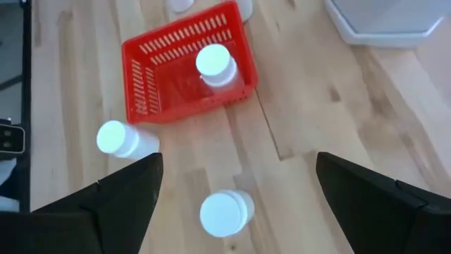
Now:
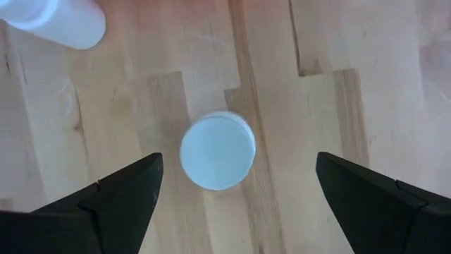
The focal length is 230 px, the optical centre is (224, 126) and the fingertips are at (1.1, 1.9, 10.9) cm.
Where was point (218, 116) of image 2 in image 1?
[220, 191]
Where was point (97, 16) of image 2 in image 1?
[155, 142]
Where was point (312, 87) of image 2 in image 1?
[290, 166]
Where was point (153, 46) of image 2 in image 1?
[186, 154]
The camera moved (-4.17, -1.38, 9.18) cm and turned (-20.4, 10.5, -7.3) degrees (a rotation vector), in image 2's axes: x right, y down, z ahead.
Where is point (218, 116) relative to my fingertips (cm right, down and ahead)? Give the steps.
Match in image 1: (220, 191)
Lens distortion: small
With the camera's turn undone = (220, 191) rotated by (20.4, -10.5, 7.3) degrees = (175, 104)
Parallax in x = 175 - 218 = -43 px
Pixels from centre = 175 - 224 = -49 px
Depth = (focal length * move right - pixels from centre * move ahead) / parallax = (230 * (-4.17) - (-49) * 9.18) / (-43) = (-959.1 - (-449.82)) / (-43) = -509.28 / (-43) = 11.8 cm
Right of the camera = (x - centre x) * depth / focal length = (218 - 224) * 11.8 / 230 = -0.3 cm
Down from the camera = (y - centre y) * depth / focal length = (116 - 126) * 11.8 / 230 = -0.5 cm
From the fingertips = (right, down, depth) - fingertips = (-0.3, -0.5, 11.8) - (1.1, 1.9, 10.9) = (-1.4, -2.4, 0.9) cm
Between the fingers? no
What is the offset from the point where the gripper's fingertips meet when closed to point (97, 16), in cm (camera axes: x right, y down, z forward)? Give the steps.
Match in image 1: (155, 142)
Lens distortion: small, but the parallax is too slight for a reliable depth
Depth by eye ≈ 16.8 cm
Right of the camera = (x - centre x) * depth / focal length = (97 - 224) * 16.8 / 230 = -9.3 cm
Down from the camera = (y - centre y) * depth / focal length = (16 - 126) * 16.8 / 230 = -8.0 cm
From the fingertips = (right, down, depth) - fingertips = (-9.3, -8.0, 16.8) - (1.1, 1.9, 10.9) = (-10.4, -9.9, 5.9) cm
Between the fingers? no
